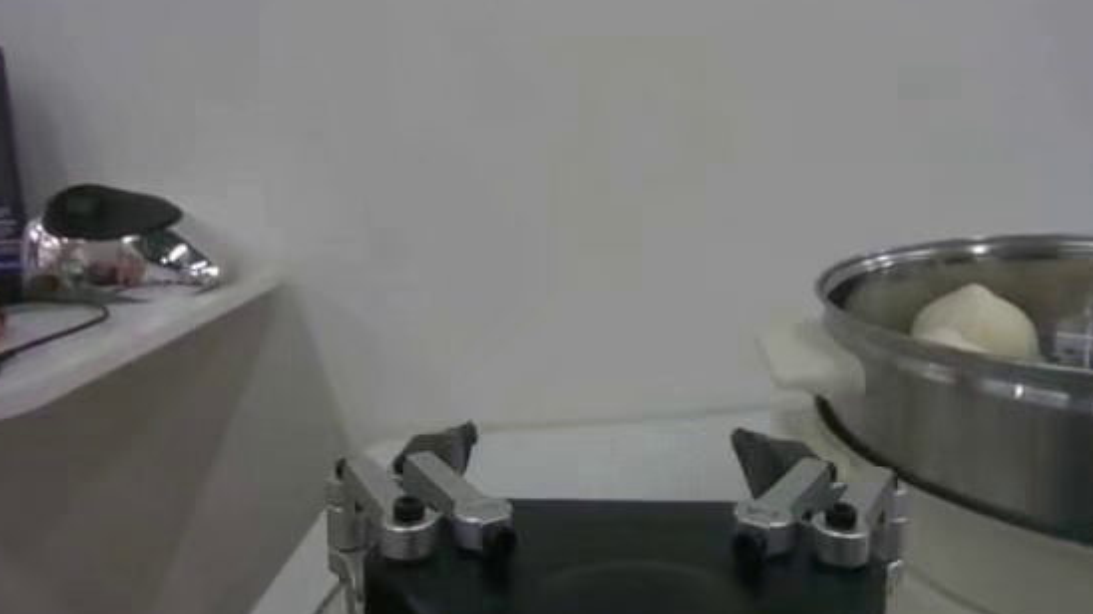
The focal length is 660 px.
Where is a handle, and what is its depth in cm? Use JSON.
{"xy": [814, 367], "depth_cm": 33.9}
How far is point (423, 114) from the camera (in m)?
0.680
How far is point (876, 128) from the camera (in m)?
0.666
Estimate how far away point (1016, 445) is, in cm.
26.3
